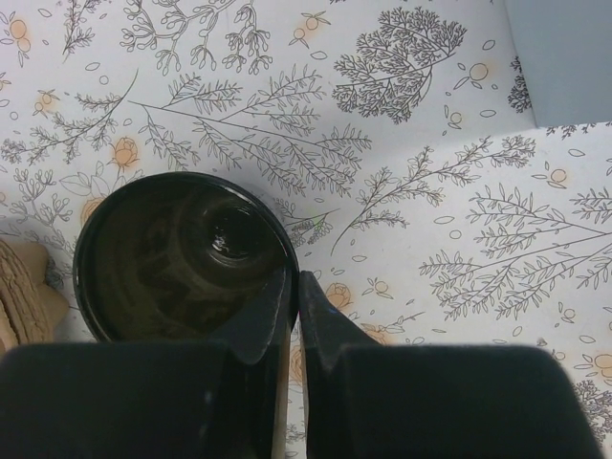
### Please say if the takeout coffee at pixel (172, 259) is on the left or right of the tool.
Left.

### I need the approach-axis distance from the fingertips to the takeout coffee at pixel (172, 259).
34 mm.

